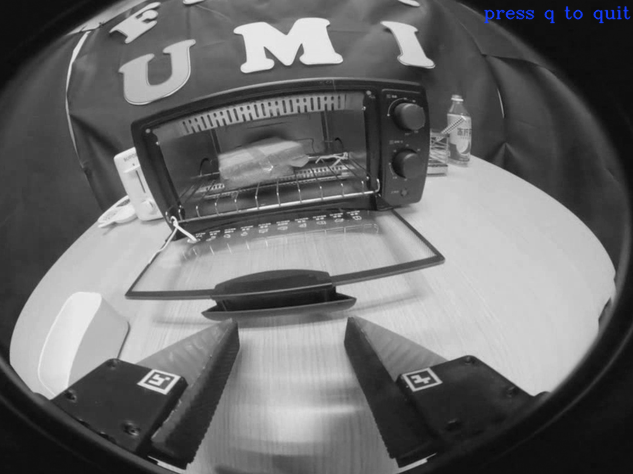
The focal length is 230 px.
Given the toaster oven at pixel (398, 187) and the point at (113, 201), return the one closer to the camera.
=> The toaster oven at pixel (398, 187)
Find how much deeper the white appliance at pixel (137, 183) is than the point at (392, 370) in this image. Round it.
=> 0.19 meters
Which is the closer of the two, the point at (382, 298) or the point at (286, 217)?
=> The point at (382, 298)
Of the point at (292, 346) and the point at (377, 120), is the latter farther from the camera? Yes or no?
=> Yes
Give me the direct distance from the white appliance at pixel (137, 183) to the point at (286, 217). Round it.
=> 0.27 meters
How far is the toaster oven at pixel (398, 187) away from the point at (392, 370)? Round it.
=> 0.23 meters
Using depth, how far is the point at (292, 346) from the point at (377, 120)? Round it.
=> 0.25 meters
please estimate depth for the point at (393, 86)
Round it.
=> 0.17 meters
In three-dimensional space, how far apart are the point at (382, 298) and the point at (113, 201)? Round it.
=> 0.97 meters
